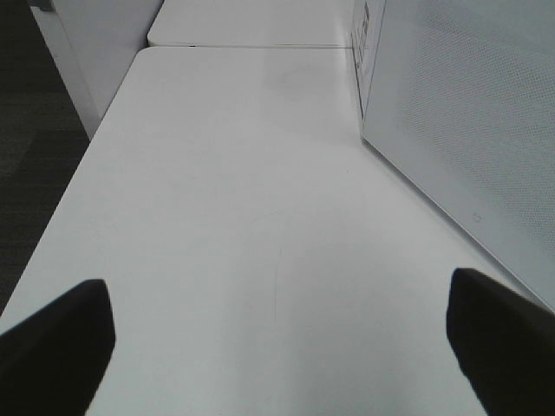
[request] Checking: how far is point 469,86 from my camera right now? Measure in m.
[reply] 0.362
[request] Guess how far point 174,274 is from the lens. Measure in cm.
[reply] 41.4
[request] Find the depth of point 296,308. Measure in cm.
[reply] 38.8
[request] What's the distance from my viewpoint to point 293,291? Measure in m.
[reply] 0.399
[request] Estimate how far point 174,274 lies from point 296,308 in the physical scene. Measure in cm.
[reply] 12.1
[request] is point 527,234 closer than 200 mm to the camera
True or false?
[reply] false
